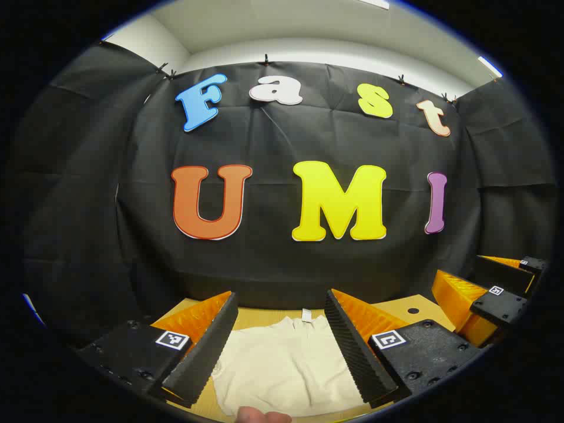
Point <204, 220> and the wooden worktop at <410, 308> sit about 35 inches from each other.
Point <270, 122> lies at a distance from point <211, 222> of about 18 inches.
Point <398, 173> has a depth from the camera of 24 inches.
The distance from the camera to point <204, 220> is 24 inches.
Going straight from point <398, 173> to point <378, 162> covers 4 inches.
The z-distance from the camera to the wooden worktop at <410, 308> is 21 inches.
